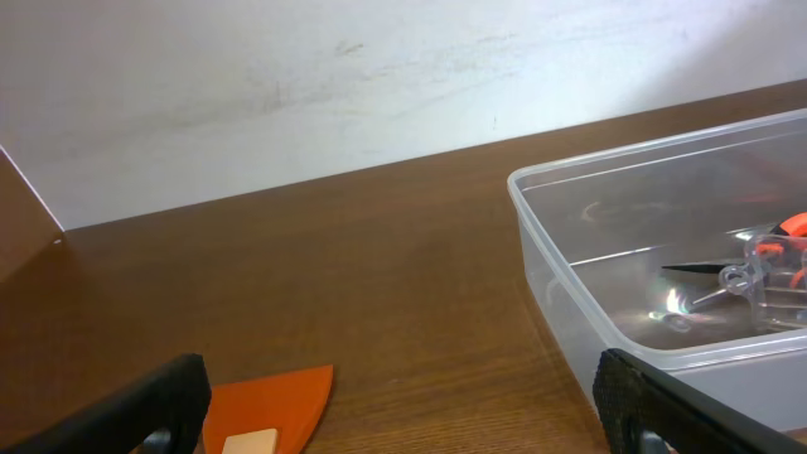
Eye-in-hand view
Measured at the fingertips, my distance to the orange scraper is 233mm.
